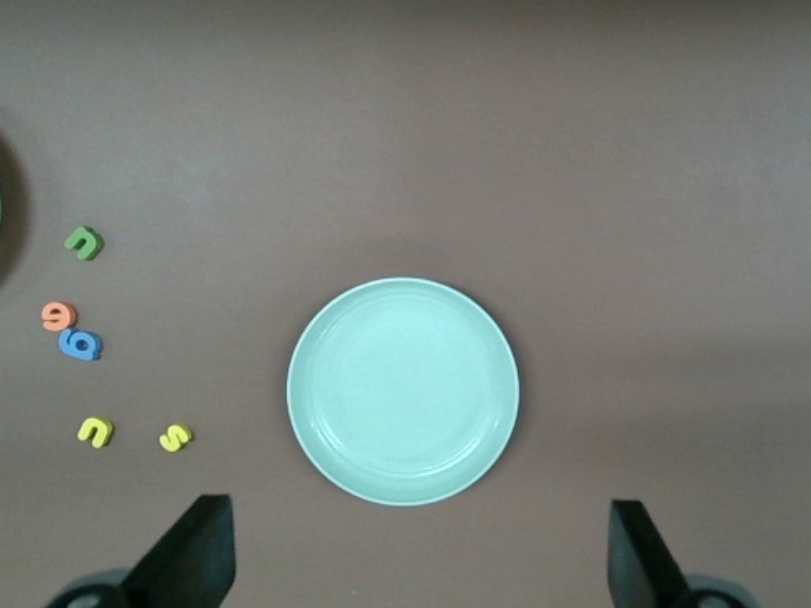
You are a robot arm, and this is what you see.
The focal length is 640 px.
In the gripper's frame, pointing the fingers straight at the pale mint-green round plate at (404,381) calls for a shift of 1.7 inches left and 3.0 inches down.
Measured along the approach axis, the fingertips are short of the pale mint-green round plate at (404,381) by 15.6 inches.
